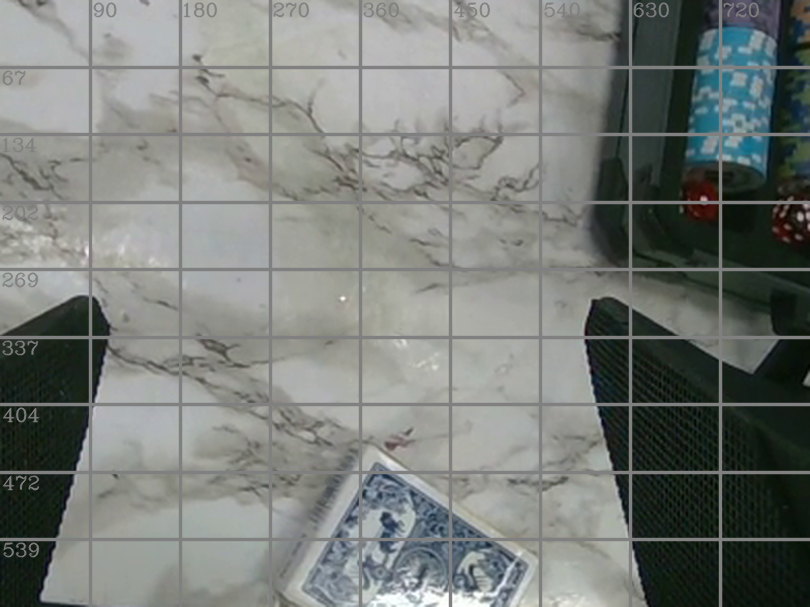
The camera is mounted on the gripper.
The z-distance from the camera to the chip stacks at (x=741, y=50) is 0.366 meters.
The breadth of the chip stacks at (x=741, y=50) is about 0.034 meters.
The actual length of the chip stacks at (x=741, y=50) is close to 0.074 meters.
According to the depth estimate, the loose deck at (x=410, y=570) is 0.318 meters from the camera.
